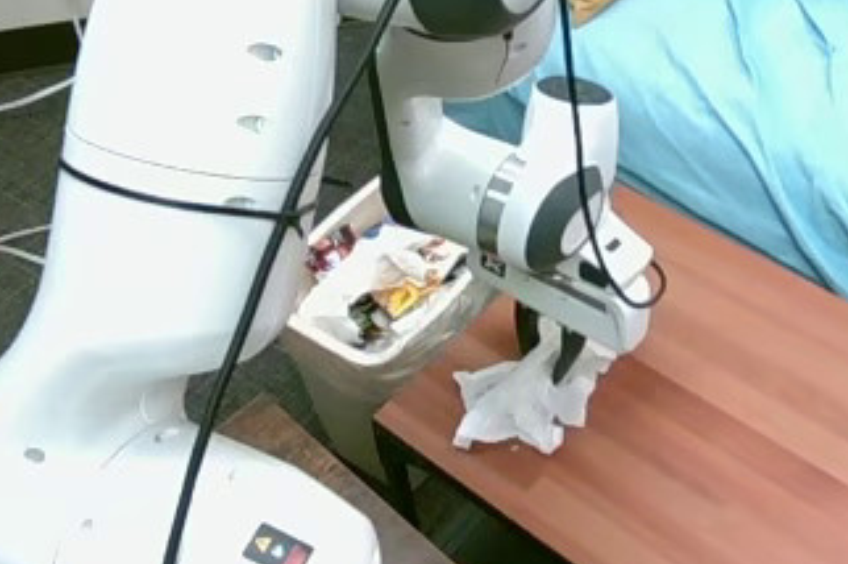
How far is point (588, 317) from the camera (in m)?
1.000
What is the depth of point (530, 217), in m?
0.828
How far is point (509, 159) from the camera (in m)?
0.849
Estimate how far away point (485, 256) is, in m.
1.055
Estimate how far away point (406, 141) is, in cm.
80.7
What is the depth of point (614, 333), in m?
0.987
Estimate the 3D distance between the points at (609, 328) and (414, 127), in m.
0.309
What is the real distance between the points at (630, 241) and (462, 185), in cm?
19.9
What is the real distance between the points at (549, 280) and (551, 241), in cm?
18.4
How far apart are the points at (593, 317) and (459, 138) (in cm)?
23.8
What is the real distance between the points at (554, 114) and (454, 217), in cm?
12.1
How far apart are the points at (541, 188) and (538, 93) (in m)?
0.100
